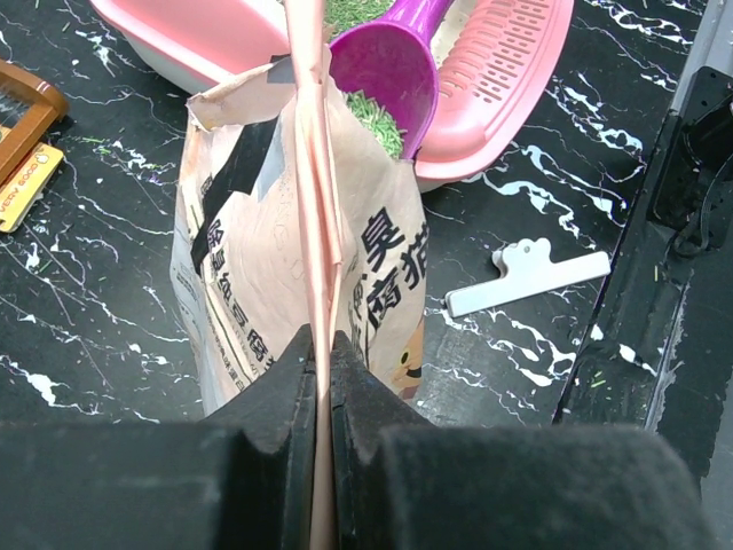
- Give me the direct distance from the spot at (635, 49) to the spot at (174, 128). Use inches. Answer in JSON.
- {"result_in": 18.7}
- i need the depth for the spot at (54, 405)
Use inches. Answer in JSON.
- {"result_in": 13.2}
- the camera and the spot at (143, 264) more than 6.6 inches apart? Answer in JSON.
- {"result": true}
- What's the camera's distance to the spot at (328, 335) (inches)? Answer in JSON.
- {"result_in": 4.6}
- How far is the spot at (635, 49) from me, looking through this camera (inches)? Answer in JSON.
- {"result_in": 21.2}
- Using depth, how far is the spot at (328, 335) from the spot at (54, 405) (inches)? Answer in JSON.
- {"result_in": 12.4}
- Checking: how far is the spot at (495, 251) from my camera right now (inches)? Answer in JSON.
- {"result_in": 16.7}
